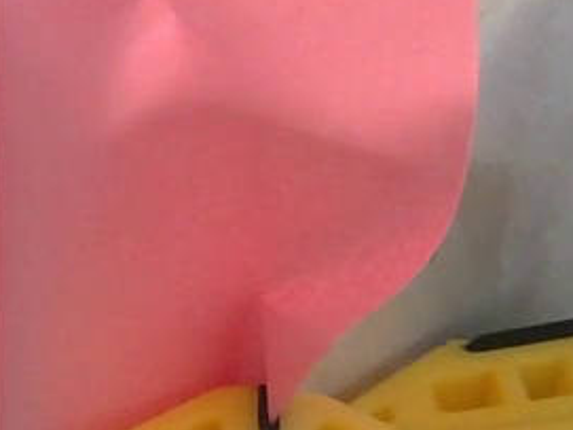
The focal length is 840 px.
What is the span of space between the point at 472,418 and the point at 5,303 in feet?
0.227

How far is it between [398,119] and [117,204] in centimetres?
3.4

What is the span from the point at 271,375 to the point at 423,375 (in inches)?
1.90

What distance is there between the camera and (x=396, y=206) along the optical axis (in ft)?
0.326

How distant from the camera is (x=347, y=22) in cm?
9.0

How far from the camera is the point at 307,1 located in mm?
87

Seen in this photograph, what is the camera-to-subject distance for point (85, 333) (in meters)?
0.087

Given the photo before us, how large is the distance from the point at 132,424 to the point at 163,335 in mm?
11

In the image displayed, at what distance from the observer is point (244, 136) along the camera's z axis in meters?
0.088

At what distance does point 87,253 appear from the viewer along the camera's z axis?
0.085 meters

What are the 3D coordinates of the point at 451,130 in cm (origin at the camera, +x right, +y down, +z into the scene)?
(2.0, -1.0, 10.0)

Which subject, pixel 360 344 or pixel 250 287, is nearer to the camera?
pixel 250 287

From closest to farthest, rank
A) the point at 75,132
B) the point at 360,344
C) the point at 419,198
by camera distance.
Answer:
the point at 75,132 < the point at 419,198 < the point at 360,344

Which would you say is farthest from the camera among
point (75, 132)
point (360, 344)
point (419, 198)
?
point (360, 344)

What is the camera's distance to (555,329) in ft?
0.459

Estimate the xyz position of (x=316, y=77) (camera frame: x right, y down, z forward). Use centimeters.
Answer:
(0.3, -1.5, 9.0)

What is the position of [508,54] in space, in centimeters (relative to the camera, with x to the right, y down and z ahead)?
(3.7, -2.7, 13.8)

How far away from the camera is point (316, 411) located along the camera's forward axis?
8.6cm

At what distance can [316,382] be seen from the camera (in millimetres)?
132

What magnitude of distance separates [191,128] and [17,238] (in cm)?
2.1

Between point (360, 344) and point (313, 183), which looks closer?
point (313, 183)
